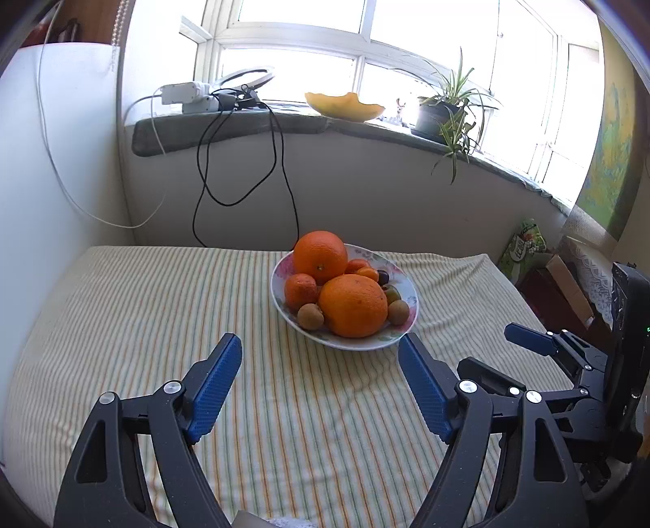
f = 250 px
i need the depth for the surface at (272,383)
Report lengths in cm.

Maybe 21.2 centimetres.

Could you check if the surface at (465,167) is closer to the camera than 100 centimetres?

Yes

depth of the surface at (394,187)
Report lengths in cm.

It's roughly 53.9 centimetres from the lens.

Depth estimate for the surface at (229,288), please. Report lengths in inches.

It's about 11.7 inches away.

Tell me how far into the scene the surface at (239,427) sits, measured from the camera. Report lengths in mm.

Depth: 170 millimetres.

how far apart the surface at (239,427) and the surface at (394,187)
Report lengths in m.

Best guess: 0.544 metres.

